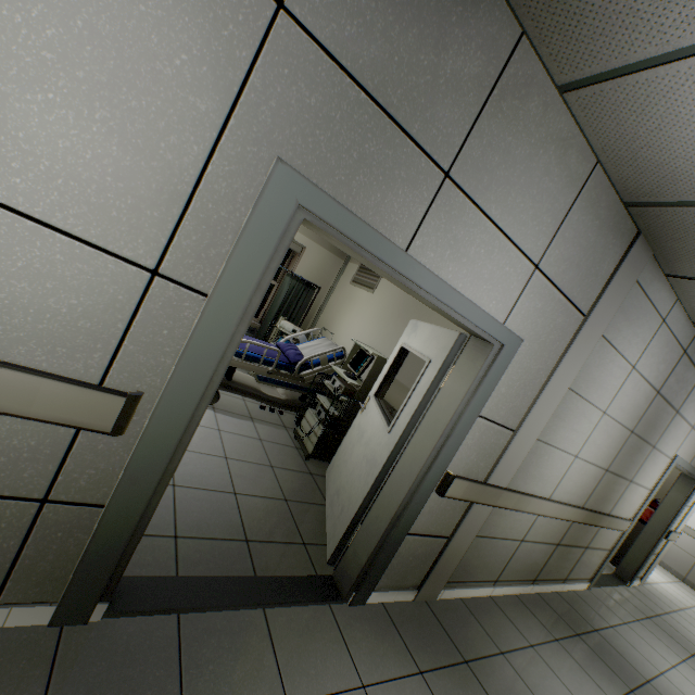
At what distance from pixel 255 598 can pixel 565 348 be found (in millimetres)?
2706

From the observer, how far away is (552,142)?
6.17 feet

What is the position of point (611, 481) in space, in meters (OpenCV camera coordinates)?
(2.98, 1.51, 3.92)

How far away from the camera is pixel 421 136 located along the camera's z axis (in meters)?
1.54

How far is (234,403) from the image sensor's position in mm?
4598

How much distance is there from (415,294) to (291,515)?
2269 mm

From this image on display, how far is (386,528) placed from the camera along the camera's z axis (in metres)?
2.36

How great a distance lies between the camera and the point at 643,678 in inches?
136

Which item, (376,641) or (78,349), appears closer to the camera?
(78,349)

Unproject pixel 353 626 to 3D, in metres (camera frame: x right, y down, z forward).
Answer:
(0.04, 1.85, 2.30)

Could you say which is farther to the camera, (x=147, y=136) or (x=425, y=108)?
(x=425, y=108)

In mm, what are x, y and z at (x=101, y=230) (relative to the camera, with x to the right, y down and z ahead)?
(-818, -388, 1155)

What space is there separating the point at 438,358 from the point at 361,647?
76.4 inches

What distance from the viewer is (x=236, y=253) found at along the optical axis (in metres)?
1.33

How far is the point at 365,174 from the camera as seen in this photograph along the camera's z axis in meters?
1.48

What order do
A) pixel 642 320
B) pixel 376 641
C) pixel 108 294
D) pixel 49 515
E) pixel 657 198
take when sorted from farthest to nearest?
pixel 642 320
pixel 376 641
pixel 657 198
pixel 49 515
pixel 108 294

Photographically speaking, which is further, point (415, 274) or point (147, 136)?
point (415, 274)

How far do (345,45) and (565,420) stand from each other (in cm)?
306

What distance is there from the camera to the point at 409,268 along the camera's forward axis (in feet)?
5.61

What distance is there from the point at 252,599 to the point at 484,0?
3.24 meters

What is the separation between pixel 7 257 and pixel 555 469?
3.91 metres

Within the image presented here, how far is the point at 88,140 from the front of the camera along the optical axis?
1067 millimetres

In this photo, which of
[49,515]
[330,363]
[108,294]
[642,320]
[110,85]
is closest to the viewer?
[110,85]
